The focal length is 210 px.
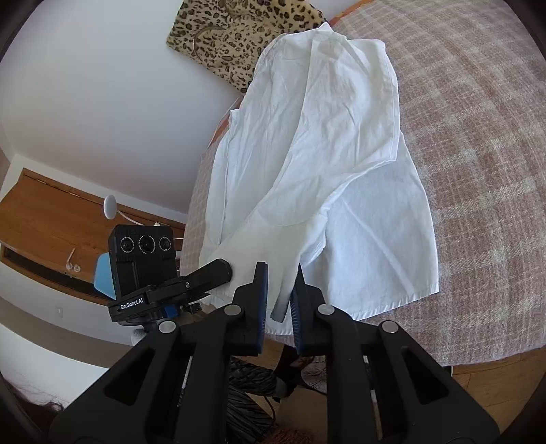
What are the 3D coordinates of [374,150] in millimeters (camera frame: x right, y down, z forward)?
(95, -61, 175)

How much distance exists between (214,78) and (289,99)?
0.48 metres

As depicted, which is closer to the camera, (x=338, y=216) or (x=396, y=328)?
(x=396, y=328)

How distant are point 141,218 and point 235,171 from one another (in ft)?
5.21

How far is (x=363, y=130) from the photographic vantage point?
18.4 centimetres

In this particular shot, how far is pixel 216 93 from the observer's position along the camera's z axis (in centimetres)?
72.3

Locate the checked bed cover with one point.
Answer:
(478, 171)

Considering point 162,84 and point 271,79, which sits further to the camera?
point 162,84

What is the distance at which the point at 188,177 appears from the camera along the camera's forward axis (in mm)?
1269

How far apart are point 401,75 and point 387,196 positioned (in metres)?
0.16

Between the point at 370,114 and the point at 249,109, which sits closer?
the point at 370,114

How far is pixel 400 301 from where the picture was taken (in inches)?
5.27

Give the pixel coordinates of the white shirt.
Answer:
[328, 164]

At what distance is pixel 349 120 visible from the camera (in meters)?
0.20

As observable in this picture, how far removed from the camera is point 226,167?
50.0 cm

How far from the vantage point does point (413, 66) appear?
168mm

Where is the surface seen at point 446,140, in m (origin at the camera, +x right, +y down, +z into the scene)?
(0.161, -0.070, 0.137)

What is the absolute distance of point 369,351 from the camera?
0.06 metres

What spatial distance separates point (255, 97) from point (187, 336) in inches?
22.39
